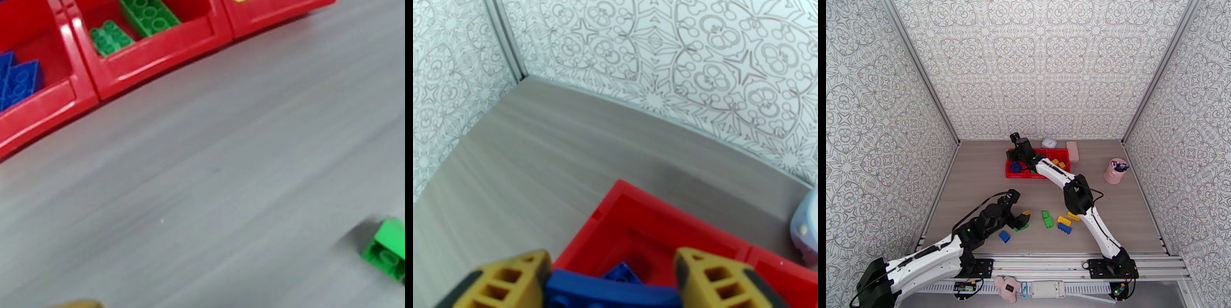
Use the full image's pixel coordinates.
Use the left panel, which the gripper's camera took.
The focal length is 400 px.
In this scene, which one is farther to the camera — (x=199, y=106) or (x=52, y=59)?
(x=52, y=59)

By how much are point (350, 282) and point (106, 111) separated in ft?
0.745

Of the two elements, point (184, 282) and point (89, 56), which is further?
point (89, 56)

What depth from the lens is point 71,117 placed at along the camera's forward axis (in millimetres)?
288

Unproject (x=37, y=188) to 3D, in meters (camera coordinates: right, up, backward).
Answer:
(-0.129, -0.027, -0.282)

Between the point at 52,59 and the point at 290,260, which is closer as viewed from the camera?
the point at 290,260

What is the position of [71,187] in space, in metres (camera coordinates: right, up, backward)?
(-0.098, -0.025, -0.281)

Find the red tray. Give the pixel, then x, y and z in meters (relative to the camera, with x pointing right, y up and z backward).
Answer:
(158, 62), at (-0.035, 0.071, -0.302)

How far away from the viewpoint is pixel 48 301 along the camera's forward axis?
0.231 meters

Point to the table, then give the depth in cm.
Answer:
(234, 148), 29.0 cm

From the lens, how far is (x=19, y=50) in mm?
376

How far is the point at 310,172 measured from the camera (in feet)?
0.895

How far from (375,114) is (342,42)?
93 mm

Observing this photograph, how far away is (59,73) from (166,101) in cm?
11.4

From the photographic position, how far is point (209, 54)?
34.9 cm

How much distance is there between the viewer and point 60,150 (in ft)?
0.986

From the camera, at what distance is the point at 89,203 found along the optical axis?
272 millimetres

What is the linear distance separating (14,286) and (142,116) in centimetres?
16.7

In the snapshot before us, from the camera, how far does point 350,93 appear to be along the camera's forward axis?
31.3 cm
